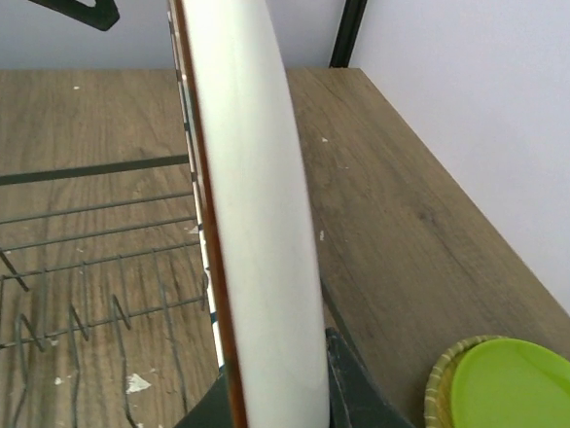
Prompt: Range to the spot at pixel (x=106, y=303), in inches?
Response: It's roughly 13.3 in from the lens.

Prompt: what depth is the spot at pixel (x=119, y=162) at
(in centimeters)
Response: Roughly 45.9 cm from the viewpoint.

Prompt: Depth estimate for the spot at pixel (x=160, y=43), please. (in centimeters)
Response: Estimated at 65.4 cm.

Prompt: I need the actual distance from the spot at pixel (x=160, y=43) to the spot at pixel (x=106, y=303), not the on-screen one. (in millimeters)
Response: Straight line: 494 mm.

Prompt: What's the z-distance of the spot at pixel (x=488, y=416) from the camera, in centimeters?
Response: I'd estimate 30.7 cm.

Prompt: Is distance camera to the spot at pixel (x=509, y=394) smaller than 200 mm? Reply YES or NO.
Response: NO

